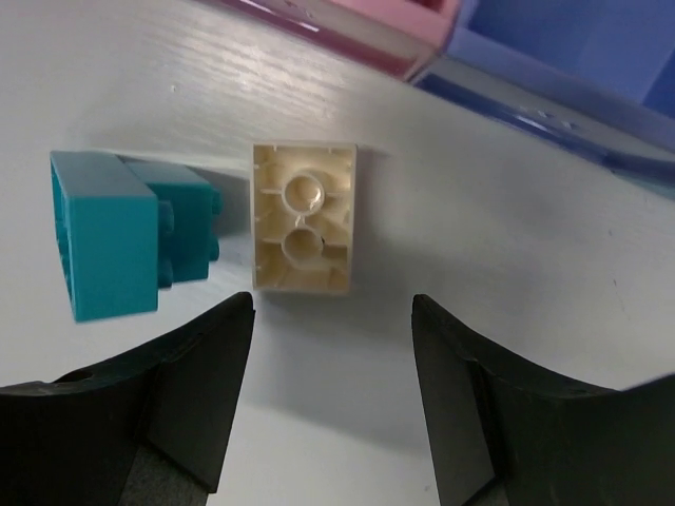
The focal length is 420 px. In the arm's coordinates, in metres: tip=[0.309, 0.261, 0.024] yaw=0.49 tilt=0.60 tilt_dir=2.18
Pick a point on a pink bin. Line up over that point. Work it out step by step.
Pink bin: at (381, 21)
Going straight down, the gripper lands at: (333, 293)
Offset right in the picture ≈ 0.018 m
Offset up in the picture ≈ 0.076 m
Picture right, in the arm's axes = (cos(yaw), sin(yaw)) = (cos(0.49), sin(0.49)) = (0.882, 0.471)
Picture up, in the arm's axes = (-sin(yaw), cos(yaw)) = (-0.471, 0.882)
Move = offset right * picture right + offset up * picture up = 0.018 * (0.882, 0.471) + 0.076 * (-0.471, 0.882) = (-0.020, 0.076) m
New position = tip + move = (0.309, 0.261) + (-0.020, 0.076) = (0.289, 0.337) m
Distance to move = sqrt((-0.020)^2 + 0.076^2) = 0.079 m
Already lined up (within 0.02 m)? 0.079 >= 0.02, so no
